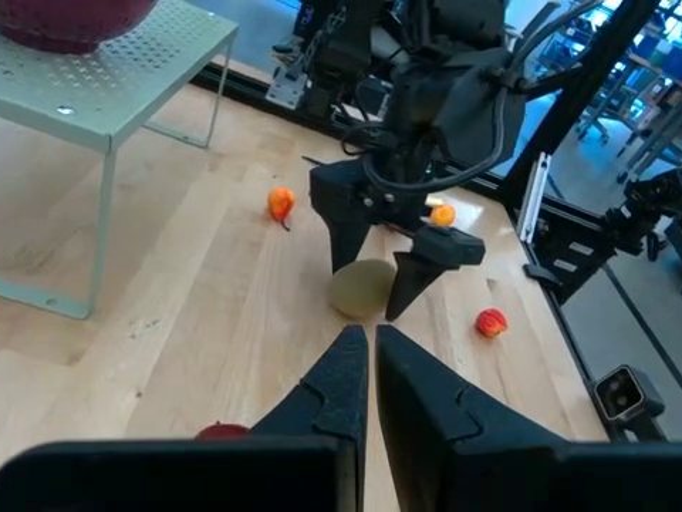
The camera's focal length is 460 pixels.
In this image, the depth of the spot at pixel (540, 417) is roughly 437 mm.
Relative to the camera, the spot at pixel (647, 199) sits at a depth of 808 mm.
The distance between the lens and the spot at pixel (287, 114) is 741 mm.
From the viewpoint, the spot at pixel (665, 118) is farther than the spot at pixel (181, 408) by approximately 3708 mm.
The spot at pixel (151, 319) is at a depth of 354 mm.
